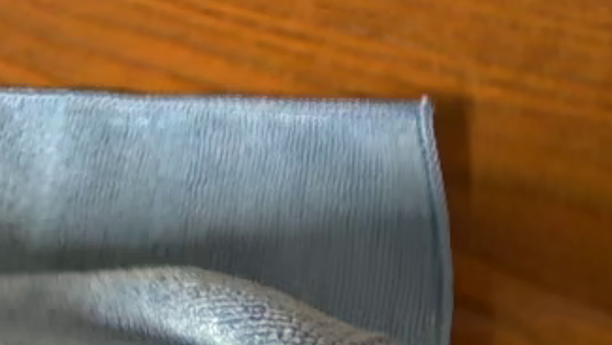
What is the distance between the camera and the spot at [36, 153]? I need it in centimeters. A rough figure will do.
22 centimeters
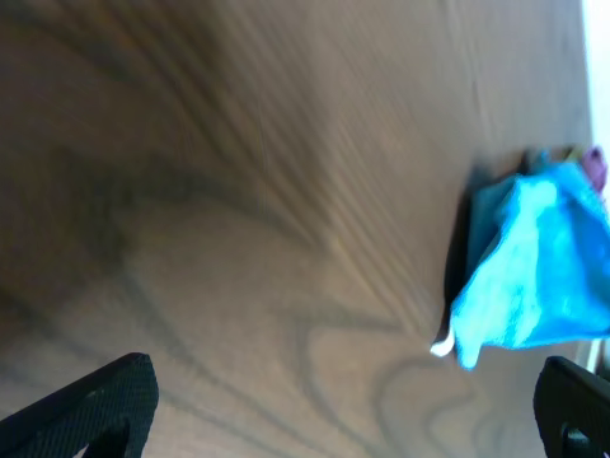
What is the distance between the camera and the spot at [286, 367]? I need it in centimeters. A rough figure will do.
20 centimeters
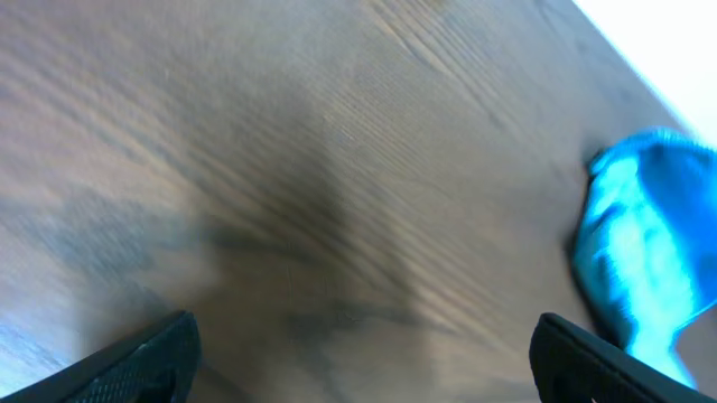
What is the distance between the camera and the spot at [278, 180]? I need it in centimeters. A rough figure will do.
19 centimeters
